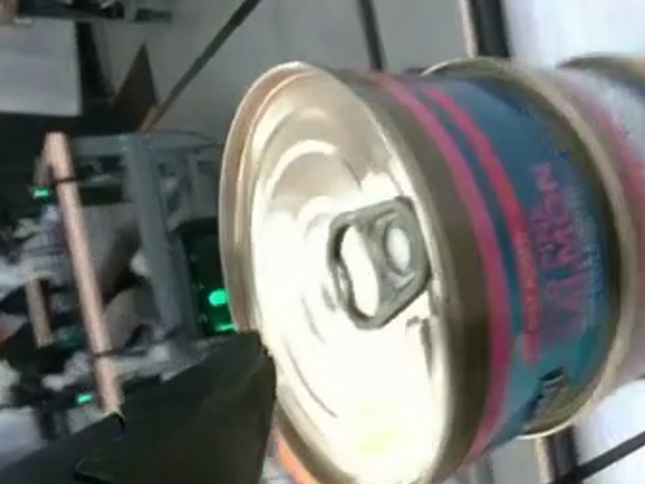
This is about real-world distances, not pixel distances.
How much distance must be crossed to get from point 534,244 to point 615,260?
0.019 metres

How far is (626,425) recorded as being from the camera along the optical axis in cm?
38.9

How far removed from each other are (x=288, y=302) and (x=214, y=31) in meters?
3.313

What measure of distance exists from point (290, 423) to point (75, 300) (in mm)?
2971

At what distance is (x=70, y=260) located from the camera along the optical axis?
275.5cm

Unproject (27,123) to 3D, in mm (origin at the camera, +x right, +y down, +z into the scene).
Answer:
(-1674, -677, 3839)

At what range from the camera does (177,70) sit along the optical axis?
3.772 metres

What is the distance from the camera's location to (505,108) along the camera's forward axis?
0.106 m

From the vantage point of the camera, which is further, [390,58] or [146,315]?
[146,315]

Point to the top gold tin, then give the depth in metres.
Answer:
(402, 269), 0.096 metres

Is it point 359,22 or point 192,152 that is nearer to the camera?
point 359,22

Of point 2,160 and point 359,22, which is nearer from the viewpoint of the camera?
point 359,22

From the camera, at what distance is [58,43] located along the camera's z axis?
3883mm

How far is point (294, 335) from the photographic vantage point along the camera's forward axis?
0.430ft

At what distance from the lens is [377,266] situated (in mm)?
101

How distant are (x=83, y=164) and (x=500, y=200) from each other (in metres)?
2.999

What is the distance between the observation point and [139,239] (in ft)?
9.933

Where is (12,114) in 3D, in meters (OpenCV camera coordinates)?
(-1.736, -0.721, 3.792)
